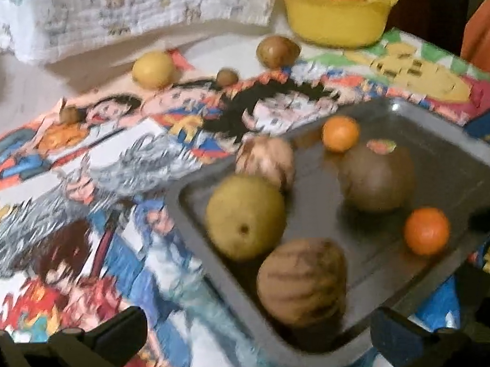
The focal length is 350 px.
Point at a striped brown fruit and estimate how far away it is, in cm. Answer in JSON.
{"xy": [301, 282], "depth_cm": 17.9}
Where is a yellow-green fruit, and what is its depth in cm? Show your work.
Pixel: (246, 215)
Opposite edges: (245, 175), (245, 260)
Apparent span = 260 - 175 = 85 px
Physical span ~ 5.5 cm
Distance = focal length * physical span / apparent span = 350 * 5.5 / 85 = 22.6 cm
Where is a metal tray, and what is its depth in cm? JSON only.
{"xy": [464, 175], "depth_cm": 29.7}
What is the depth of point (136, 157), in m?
0.337
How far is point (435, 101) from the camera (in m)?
0.404
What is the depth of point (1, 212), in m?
0.275
